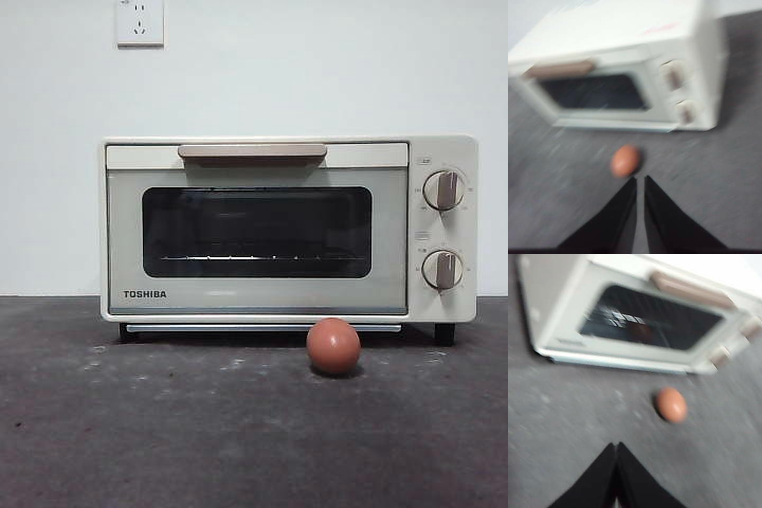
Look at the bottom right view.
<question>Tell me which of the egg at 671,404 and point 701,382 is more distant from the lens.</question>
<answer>Point 701,382 sits farther back.</answer>
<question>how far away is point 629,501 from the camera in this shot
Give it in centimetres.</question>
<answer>Close to 7.9 centimetres.</answer>
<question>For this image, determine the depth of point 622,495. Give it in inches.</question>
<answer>Looks like 4.1 inches.</answer>
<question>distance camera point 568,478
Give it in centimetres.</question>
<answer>Maybe 32.6 centimetres.</answer>
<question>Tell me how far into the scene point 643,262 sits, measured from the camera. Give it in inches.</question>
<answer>12.4 inches.</answer>
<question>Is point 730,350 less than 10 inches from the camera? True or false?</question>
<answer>false</answer>
